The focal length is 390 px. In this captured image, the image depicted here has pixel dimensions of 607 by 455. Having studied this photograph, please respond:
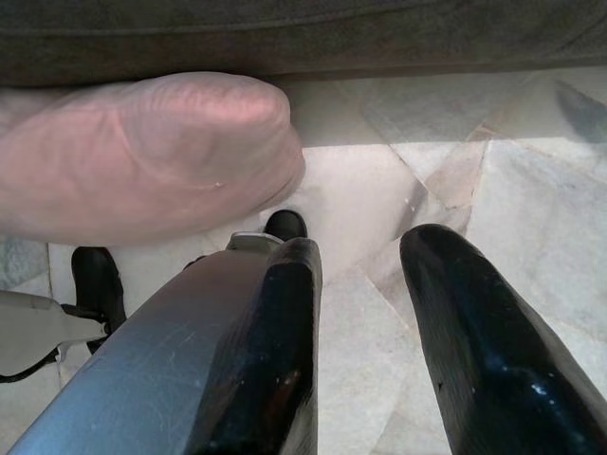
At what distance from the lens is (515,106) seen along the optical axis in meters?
0.61

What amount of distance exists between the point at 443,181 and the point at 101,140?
513 mm

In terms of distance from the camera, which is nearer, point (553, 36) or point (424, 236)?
point (424, 236)

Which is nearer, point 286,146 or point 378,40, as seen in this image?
point 378,40

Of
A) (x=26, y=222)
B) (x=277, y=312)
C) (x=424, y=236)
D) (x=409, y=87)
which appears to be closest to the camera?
(x=277, y=312)

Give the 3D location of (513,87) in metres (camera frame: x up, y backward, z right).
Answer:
(0.223, -0.605, 0.346)

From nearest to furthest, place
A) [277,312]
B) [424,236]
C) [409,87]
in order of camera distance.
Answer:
[277,312] → [424,236] → [409,87]

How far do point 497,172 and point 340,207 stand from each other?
0.888ft

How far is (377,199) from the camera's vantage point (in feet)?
2.04

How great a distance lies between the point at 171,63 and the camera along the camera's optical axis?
30.6 centimetres

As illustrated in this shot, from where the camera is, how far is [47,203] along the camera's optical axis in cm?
36.6

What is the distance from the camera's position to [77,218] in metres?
0.38

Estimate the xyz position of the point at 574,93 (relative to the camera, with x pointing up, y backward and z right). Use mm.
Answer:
(215, -608, 448)

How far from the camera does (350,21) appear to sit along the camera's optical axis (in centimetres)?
29.4

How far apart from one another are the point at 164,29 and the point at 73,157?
0.476ft

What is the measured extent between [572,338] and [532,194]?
260 millimetres

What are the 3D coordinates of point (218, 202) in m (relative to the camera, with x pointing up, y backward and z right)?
(0.023, -0.395, -0.087)

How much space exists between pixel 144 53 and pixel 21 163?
0.16 meters

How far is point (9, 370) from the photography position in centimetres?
39.5

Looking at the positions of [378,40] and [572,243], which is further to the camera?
[572,243]

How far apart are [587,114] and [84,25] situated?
0.71m

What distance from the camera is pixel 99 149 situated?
1.084ft

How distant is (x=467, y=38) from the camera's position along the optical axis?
12.53 inches
